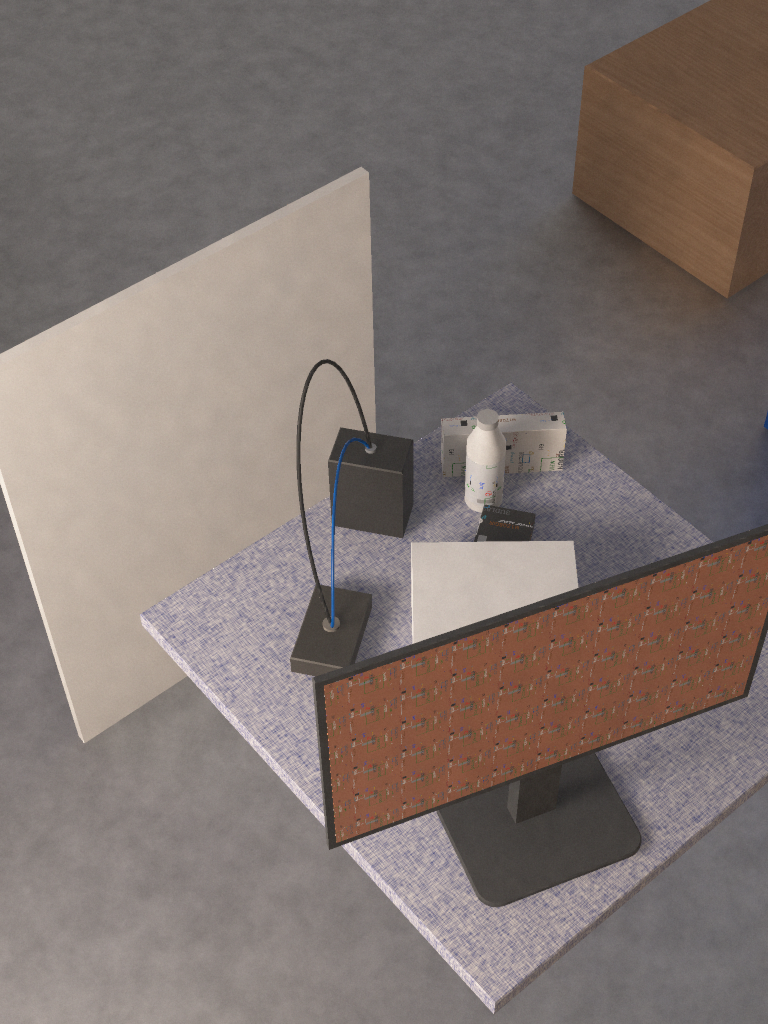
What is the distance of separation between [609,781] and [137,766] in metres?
1.195

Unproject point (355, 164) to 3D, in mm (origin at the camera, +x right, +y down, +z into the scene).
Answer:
(-75, -915, 4027)

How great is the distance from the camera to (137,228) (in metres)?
3.870

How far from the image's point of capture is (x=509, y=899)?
71.94 inches

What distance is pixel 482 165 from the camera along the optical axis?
4017 mm

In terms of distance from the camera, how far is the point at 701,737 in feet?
6.497

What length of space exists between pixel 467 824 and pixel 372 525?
491 mm

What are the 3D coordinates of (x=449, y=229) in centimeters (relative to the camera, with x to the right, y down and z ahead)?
(16.5, -71.1, 384.9)

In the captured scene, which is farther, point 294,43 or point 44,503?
point 294,43

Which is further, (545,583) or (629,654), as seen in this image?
(545,583)

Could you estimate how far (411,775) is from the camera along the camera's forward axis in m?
1.682

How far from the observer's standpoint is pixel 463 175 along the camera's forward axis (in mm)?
3990

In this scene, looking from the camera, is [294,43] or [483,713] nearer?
[483,713]

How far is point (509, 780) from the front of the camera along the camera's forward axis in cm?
178.1

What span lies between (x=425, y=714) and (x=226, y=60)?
10.387 ft

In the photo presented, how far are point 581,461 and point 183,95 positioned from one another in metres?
2.381

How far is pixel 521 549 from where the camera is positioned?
2.079 meters
